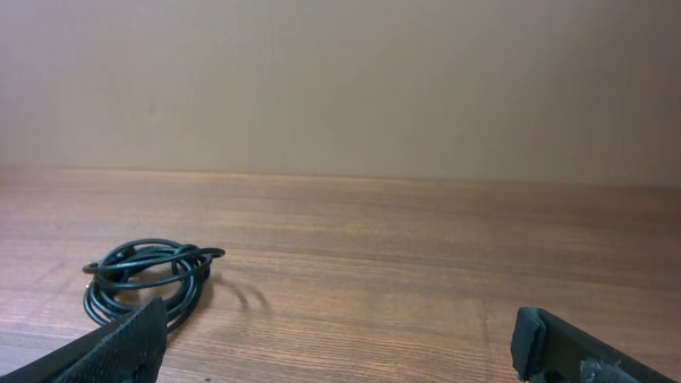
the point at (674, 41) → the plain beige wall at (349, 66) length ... 17.2 inches
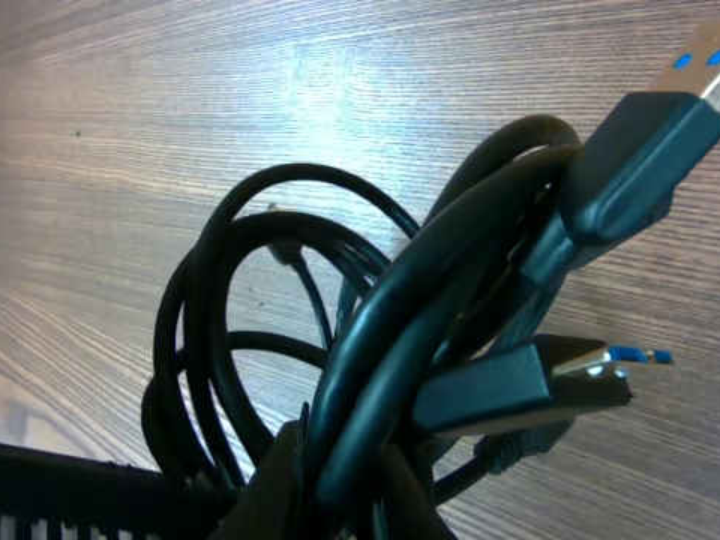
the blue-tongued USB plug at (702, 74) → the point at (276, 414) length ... 11.2 inches
